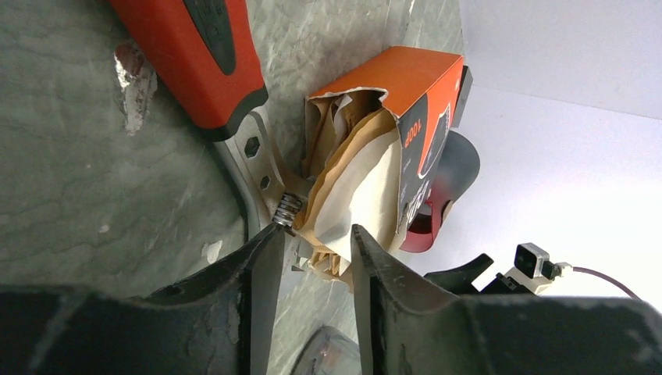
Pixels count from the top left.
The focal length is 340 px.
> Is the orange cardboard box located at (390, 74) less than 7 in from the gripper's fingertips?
Yes.
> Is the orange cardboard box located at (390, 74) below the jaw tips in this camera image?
No.
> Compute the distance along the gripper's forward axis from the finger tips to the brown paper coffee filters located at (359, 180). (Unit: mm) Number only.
20
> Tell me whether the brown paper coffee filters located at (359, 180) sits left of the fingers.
No.
